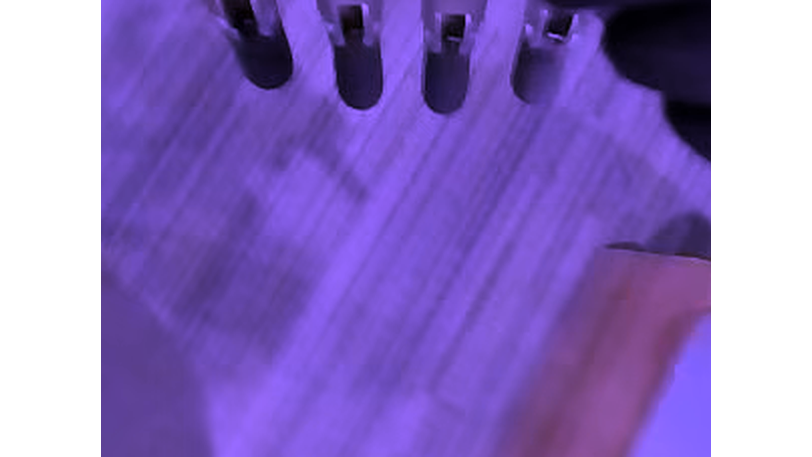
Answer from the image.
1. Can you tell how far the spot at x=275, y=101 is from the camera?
22.5 inches
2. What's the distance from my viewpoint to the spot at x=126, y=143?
21.1 inches
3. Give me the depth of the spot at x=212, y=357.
22.2 inches
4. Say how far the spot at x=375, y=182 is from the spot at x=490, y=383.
9.4 inches
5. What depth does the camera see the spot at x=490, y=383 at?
25.4 inches
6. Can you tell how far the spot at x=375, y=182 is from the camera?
23.7 inches
